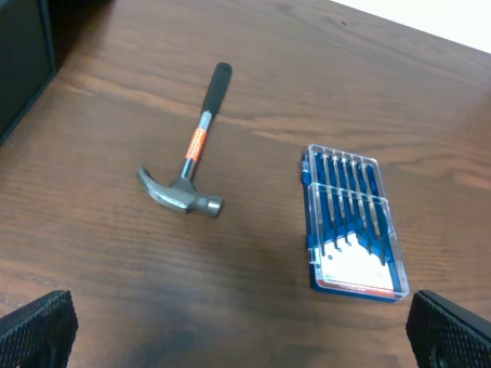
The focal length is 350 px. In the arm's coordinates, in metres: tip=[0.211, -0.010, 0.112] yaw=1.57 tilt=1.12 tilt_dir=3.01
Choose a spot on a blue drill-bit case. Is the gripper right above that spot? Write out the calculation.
Blue drill-bit case: at (353, 222)
Spot straight below the gripper: below the picture
Offset right in the picture ≈ 0.123 m
Offset up in the picture ≈ 0.124 m
Picture right, in the arm's axes = (cos(yaw), sin(yaw)) = (cos(1.57), sin(1.57)) = (0.001, 1.000)
Picture up, in the arm's axes = (-sin(yaw), cos(yaw)) = (-1.000, 0.001)
Move = offset right * picture right + offset up * picture up = 0.123 * (0.001, 1.000) + 0.124 * (-1.000, 0.001) = (-0.124, 0.123) m
New position = tip + move = (0.211, -0.010) + (-0.124, 0.123) = (0.087, 0.113) m
Length of the move = sqrt((-0.124)^2 + 0.123^2) = 0.175 m
Lined up (within 0.02 m)? 0.175 >= 0.02, so no
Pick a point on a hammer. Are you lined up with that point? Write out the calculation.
Hammer: at (190, 159)
Spot straight below the gripper: below the picture
Offset right in the picture ≈ -0.011 m
Offset up in the picture ≈ 0.156 m
Picture right, in the arm's axes = (cos(yaw), sin(yaw)) = (cos(1.57), sin(1.57)) = (0.001, 1.000)
Picture up, in the arm's axes = (-sin(yaw), cos(yaw)) = (-1.000, 0.001)
Move = offset right * picture right + offset up * picture up = -0.011 * (0.001, 1.000) + 0.156 * (-1.000, 0.001) = (-0.156, -0.011) m
New position = tip + move = (0.211, -0.010) + (-0.156, -0.011) = (0.055, -0.021) m
Length of the move = sqrt((-0.156)^2 + (-0.011)^2) = 0.156 m
Lined up (within 0.02 m)? 0.156 >= 0.02, so no
